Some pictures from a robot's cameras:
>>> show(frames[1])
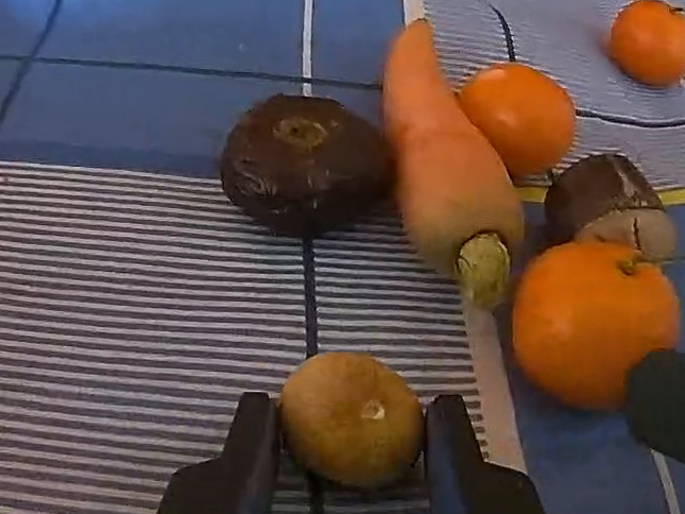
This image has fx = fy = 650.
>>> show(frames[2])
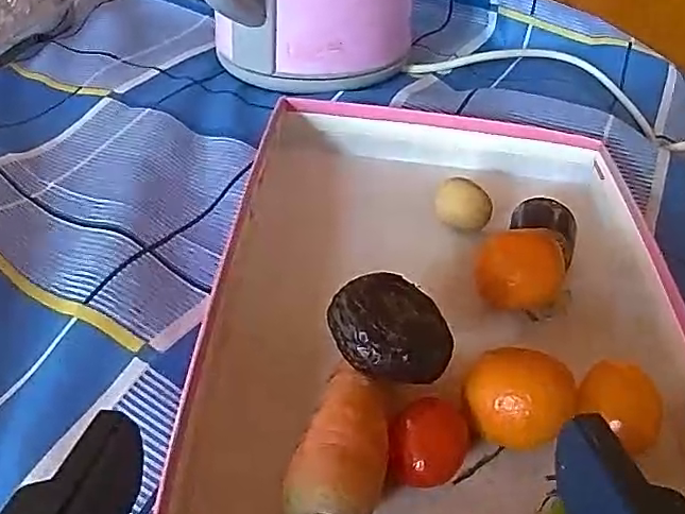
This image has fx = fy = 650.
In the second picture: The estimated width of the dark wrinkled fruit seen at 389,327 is 1.7 inches.
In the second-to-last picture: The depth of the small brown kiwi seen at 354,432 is 4.4 inches.
